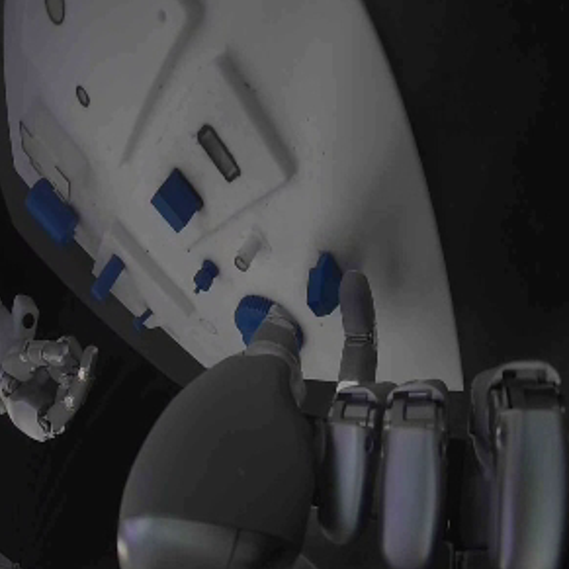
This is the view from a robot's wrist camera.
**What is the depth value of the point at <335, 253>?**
The point at <335, 253> sits about 14.1 cm away.

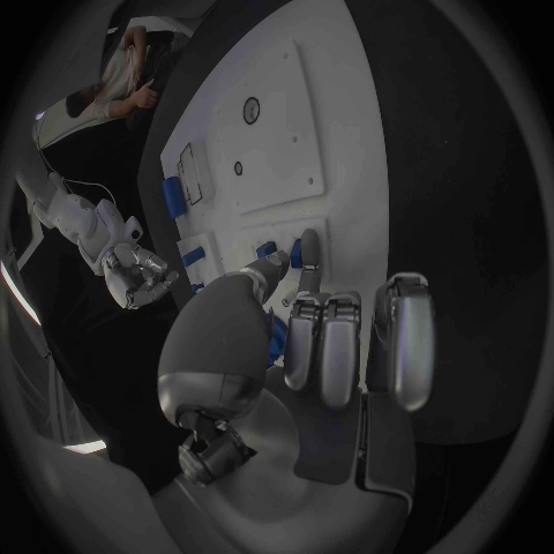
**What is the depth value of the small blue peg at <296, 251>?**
The small blue peg at <296, 251> sits about 13.4 cm away.

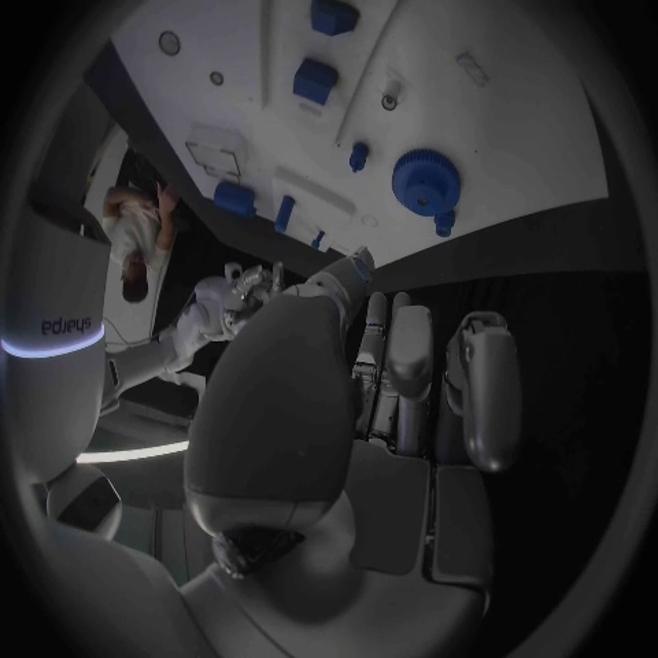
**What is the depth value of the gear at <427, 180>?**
The gear at <427, 180> sits about 11.8 cm away.

